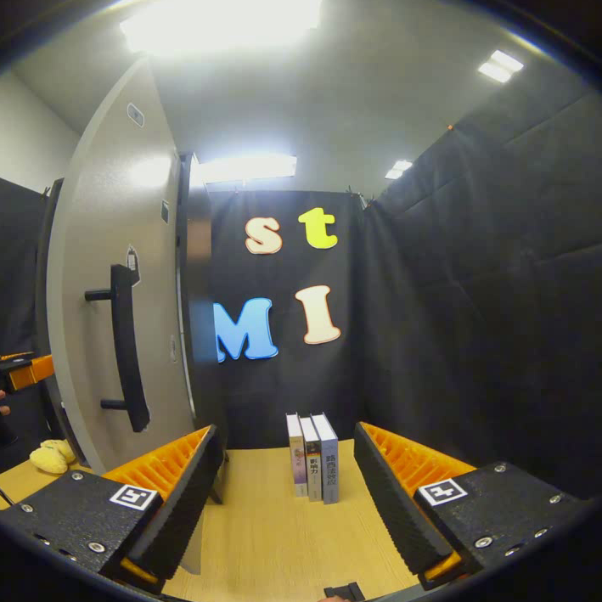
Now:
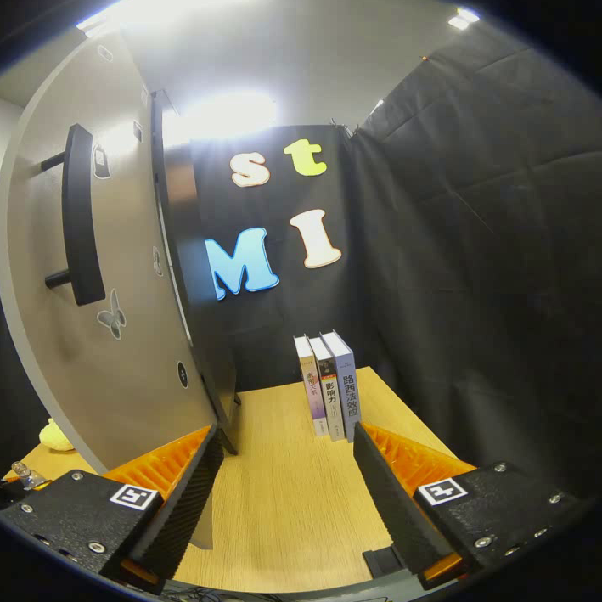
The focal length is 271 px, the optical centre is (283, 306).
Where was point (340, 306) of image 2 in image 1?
[333, 382]
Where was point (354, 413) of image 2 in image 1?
[332, 483]
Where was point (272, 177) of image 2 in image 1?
[283, 246]
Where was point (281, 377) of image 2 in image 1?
[269, 442]
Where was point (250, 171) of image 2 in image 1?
[264, 237]
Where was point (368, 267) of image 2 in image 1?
[364, 348]
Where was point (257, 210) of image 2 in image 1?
[266, 279]
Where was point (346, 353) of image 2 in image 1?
[331, 438]
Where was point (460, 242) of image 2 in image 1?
[454, 331]
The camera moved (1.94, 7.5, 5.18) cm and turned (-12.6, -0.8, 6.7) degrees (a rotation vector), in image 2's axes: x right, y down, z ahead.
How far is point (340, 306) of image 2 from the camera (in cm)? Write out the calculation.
In image 1: (333, 382)
Lens distortion: too large to triangulate
Estimated depth: about 101.5 cm
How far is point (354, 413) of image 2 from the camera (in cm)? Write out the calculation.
In image 1: (332, 483)
Lens distortion: too large to triangulate
Estimated depth: about 46.2 cm
